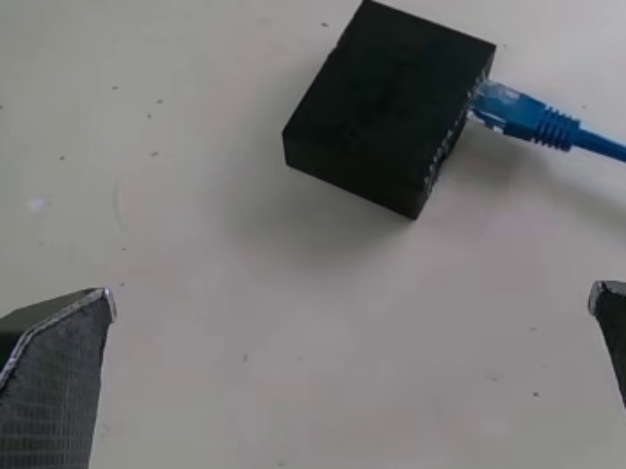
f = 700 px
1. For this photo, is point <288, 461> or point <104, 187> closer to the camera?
point <288, 461>
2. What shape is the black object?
A flat rectangular box
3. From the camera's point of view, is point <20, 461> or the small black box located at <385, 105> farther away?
the small black box located at <385, 105>
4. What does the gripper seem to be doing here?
It seems to be open and positioned near the black item, perhaps to pick it up or work with its cable.
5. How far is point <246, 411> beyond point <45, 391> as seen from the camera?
~10.6 centimeters
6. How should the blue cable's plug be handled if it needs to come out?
Hold the clear plug end, press its release clip and pull it straight out rather than tugging the cord.
